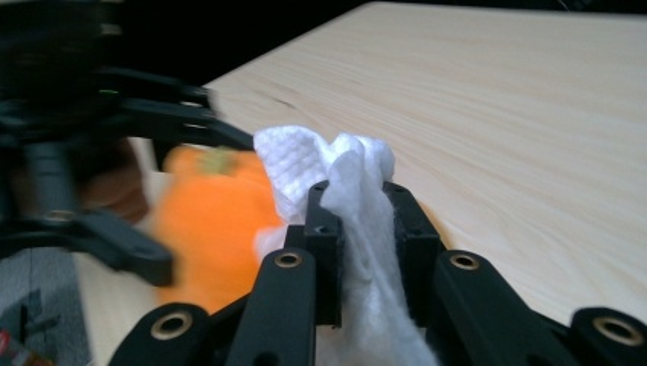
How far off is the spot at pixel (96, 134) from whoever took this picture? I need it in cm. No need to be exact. Somewhere near 16 centimetres.
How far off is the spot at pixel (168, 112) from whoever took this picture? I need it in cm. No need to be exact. Somewhere near 17 centimetres.
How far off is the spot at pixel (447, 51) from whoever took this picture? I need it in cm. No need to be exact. Somewhere near 42 centimetres.
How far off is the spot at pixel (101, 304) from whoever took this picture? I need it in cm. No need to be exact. Somewhere near 24 centimetres.
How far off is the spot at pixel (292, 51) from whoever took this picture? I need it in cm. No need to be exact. Somewhere near 55 centimetres.
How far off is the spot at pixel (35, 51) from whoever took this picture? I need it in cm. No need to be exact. Somewhere near 14 centimetres.
